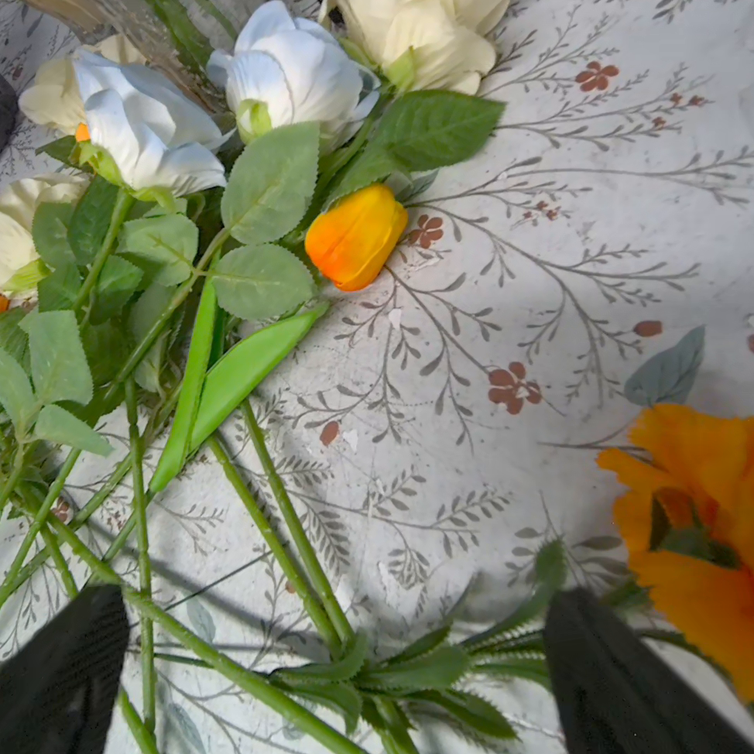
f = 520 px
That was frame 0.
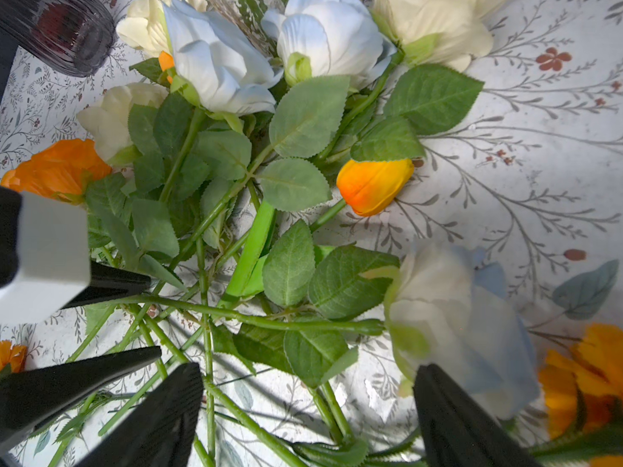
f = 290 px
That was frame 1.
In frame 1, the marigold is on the left.
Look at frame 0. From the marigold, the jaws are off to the left as seen in the photo.
